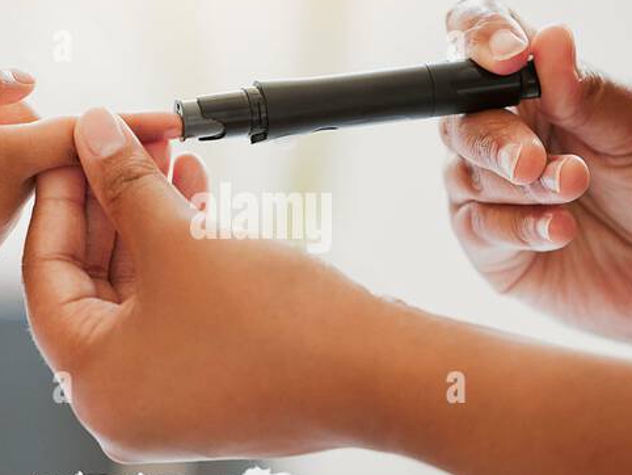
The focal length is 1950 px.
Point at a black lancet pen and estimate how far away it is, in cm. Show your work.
Position in the image: (353, 100)
Opposite edges: (180, 117), (538, 79)
Size in pixels = √((538 - 180)² + (117 - 79)²) = 360 px
Real size ≈ 10.5 cm
Distance = focal length · real size / size in pixels = 1950 · 10.5 / 360 = 56.9 cm
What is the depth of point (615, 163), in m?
0.637
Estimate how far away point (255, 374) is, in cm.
50.2
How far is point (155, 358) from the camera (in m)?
0.519
